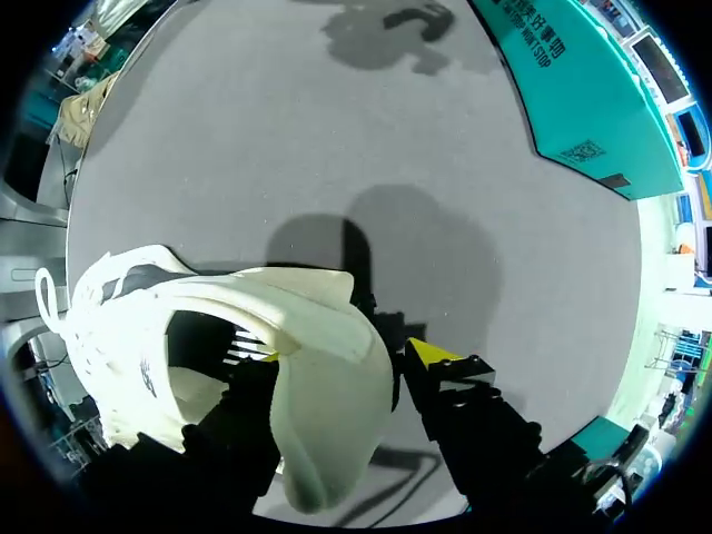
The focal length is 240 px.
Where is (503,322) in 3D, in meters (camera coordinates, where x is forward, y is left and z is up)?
(0.163, -0.116, -0.054)

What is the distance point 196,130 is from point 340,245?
0.558 ft

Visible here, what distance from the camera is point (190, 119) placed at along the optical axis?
0.150m

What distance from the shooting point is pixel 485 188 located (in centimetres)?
16.3

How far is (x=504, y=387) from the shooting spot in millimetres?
162

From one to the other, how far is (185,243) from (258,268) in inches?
2.90

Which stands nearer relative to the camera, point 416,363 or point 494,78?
point 416,363

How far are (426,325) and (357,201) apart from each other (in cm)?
9.9

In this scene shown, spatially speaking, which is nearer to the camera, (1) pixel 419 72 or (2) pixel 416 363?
(2) pixel 416 363

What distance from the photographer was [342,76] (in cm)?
15.8

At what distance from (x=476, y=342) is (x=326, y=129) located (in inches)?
7.86

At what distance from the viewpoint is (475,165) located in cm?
16.3

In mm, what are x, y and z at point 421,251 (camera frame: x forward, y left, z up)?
(159, -41, 3)

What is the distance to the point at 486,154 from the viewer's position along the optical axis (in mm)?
164

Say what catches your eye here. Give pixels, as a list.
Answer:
- heel wall [324,368]

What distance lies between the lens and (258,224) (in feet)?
0.502

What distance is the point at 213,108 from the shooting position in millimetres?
151
